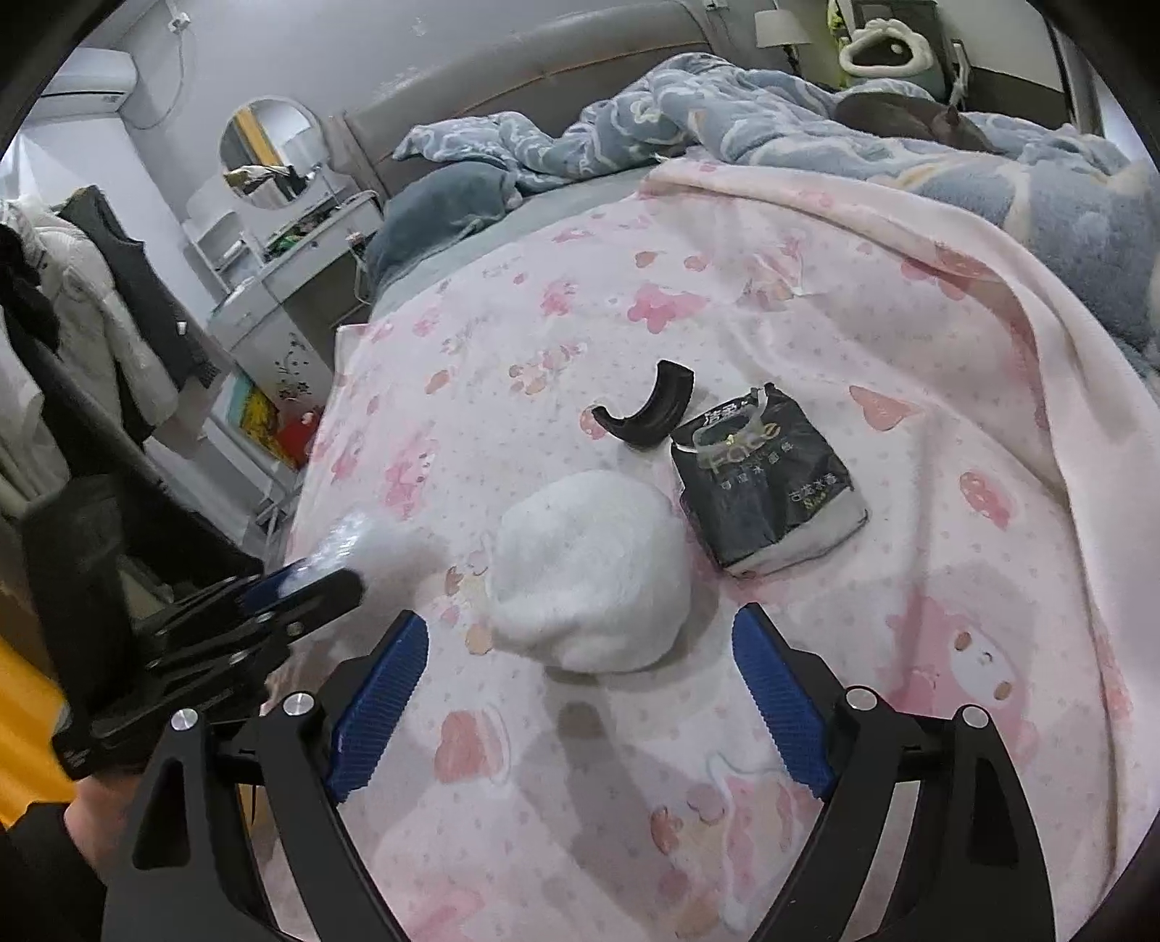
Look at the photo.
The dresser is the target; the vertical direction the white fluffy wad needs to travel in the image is up.
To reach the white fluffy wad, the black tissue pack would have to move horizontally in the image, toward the left.
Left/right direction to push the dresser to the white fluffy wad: right.
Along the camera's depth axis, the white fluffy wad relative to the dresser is closer.
